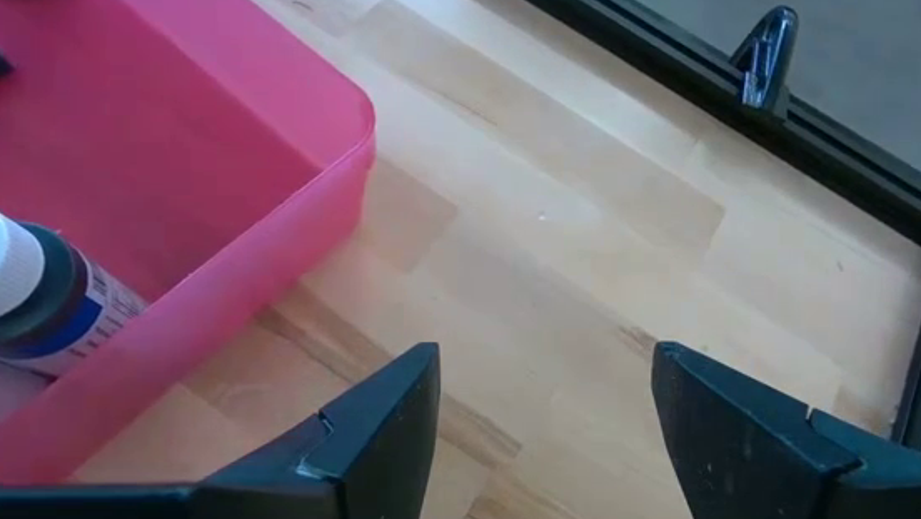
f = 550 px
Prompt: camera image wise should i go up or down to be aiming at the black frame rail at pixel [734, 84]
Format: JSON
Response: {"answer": "up"}

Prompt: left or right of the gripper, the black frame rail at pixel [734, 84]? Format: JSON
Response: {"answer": "right"}

